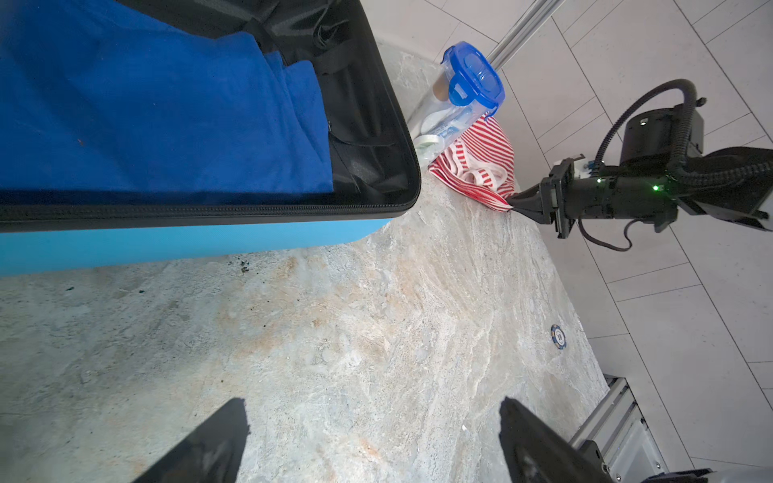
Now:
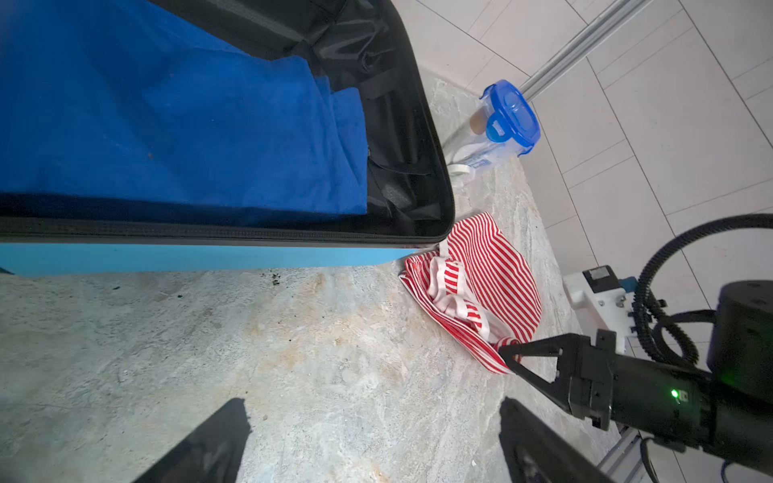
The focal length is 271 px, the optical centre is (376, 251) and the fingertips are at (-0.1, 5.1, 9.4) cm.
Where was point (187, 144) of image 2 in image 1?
[126, 130]
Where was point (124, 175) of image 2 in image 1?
[53, 164]
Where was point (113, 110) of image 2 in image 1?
[34, 96]
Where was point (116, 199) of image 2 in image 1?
[47, 190]
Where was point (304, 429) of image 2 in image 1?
[286, 411]
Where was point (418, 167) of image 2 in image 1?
[382, 138]
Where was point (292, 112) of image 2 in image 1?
[242, 90]
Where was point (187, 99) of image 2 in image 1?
[123, 83]
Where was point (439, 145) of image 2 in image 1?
[401, 113]
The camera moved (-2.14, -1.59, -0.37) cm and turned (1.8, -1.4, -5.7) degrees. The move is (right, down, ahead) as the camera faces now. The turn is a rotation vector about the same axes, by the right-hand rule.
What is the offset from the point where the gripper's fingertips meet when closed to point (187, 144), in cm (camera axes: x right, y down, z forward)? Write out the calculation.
Match in image 1: (126, 130)
Lens distortion: small
Corrected for the turn = (126, 130) rotated by (-1.8, 1.4, 5.7) degrees = (154, 120)
Disparity in x = 154 - 187 = -33 px
Pixels from centre = 154 - 376 = -222 px
Depth = (focal length * move right - pixels from centre * move ahead) / disparity = (271 * (-2.14) - (-222) * (-0.37)) / (-33) = (-579.94 - 82.14) / (-33) = -662.08 / (-33) = 20.1 cm
Right of the camera ≈ -14.0 cm
Down from the camera ≈ -7.5 cm
Offset = (right, down, depth) - fingertips = (-14.0, -7.5, 20.1) - (-0.1, 5.1, 9.4) = (-13.9, -12.6, 10.7) cm
Between the fingers? no
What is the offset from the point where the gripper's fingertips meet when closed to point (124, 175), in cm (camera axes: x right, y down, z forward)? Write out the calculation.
Match in image 1: (53, 164)
Lens distortion: small
Corrected for the turn = (53, 164) rotated by (-1.8, 1.4, 5.7) degrees = (81, 146)
Disparity in x = 81 - 124 = -43 px
Pixels from centre = 81 - 376 = -295 px
Depth = (focal length * move right - pixels from centre * move ahead) / disparity = (271 * (-2.14) - (-295) * (-0.37)) / (-43) = (-579.94 - 109.15) / (-43) = -689.09 / (-43) = 16.0 cm
Right of the camera ≈ -14.9 cm
Down from the camera ≈ -4.3 cm
Offset = (right, down, depth) - fingertips = (-14.9, -4.3, 16.0) - (-0.1, 5.1, 9.4) = (-14.8, -9.4, 6.6) cm
Between the fingers? no
